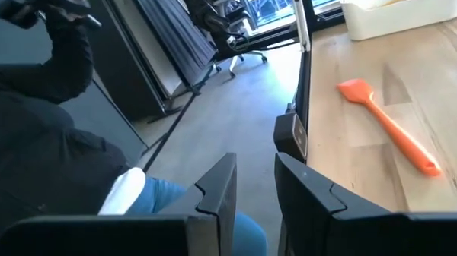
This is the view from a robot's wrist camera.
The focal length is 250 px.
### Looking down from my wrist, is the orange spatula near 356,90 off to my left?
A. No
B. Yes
A

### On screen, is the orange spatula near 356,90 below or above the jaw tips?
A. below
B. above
B

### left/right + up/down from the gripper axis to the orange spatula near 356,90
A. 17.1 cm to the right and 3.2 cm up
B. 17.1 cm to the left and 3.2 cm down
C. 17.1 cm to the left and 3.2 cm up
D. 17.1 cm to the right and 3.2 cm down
D

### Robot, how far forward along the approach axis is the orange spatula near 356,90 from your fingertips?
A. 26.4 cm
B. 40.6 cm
A

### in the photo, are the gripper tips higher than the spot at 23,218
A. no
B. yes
B

